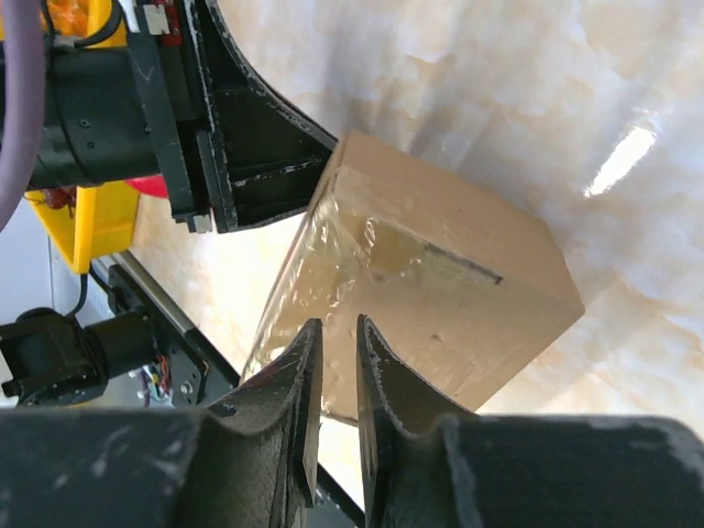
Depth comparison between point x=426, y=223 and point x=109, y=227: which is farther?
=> Point x=109, y=227
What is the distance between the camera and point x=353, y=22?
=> Around 0.238 m
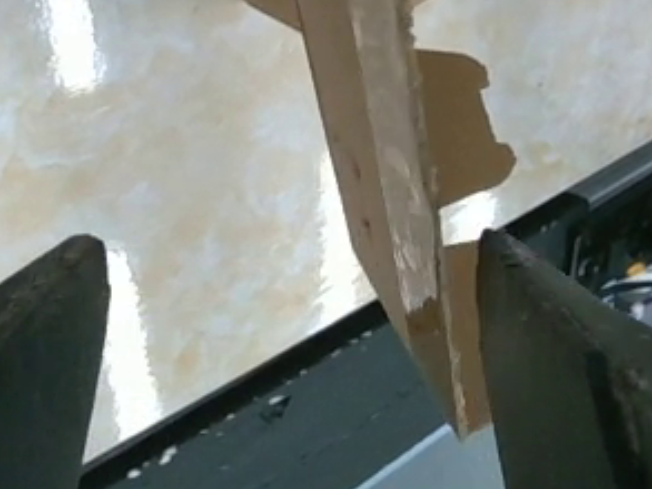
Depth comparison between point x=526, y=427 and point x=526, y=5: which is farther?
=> Point x=526, y=5
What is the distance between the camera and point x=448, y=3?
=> Around 0.418 m
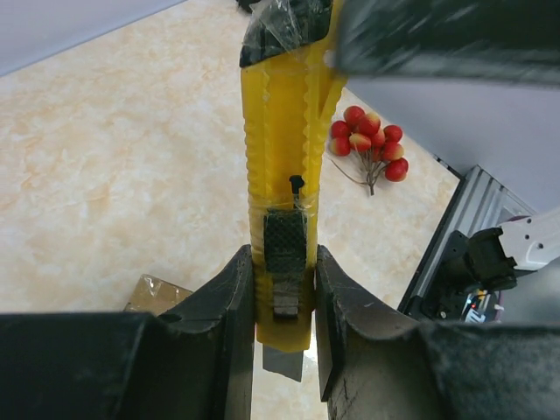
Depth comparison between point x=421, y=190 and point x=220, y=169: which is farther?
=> Point x=421, y=190
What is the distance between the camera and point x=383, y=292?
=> Around 0.561 m
